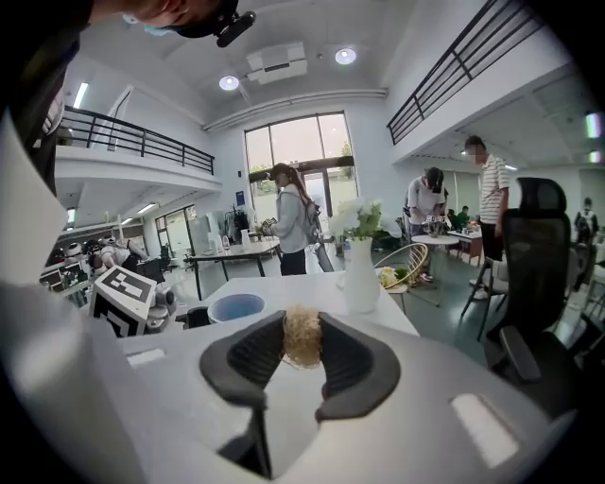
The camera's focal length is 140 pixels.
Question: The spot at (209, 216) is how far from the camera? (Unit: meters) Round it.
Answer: 4.27 meters

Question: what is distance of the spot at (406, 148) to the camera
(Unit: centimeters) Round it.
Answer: 286 centimeters

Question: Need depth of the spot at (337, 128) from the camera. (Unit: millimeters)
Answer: 3969 millimeters

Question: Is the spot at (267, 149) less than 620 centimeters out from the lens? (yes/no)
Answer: yes

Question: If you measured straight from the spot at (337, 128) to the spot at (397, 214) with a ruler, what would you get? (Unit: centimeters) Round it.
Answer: 345 centimeters

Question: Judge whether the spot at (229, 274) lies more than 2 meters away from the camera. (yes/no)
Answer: yes

